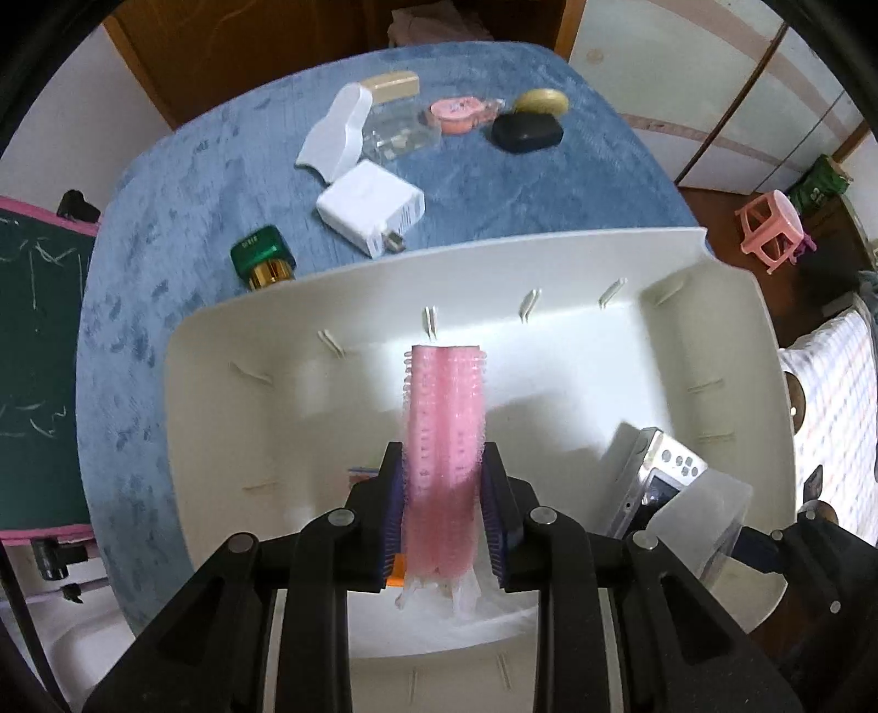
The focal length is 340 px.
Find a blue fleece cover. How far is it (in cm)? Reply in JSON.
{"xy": [220, 179], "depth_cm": 24.2}
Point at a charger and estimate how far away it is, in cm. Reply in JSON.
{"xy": [370, 204], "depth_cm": 19.7}
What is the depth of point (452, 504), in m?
0.108
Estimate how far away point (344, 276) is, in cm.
12.7
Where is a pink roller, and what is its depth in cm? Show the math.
Pixel: (443, 382)
Edge pixels: (405, 463), (479, 465)
Span in pixels = √((479 − 405)² + (465 − 463)²) = 74 px
Physical span ≈ 2.4 cm
Distance = focal length × physical span ÷ span in pixels = 340 × 2.4 ÷ 74 = 11.0 cm
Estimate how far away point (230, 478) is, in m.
0.145
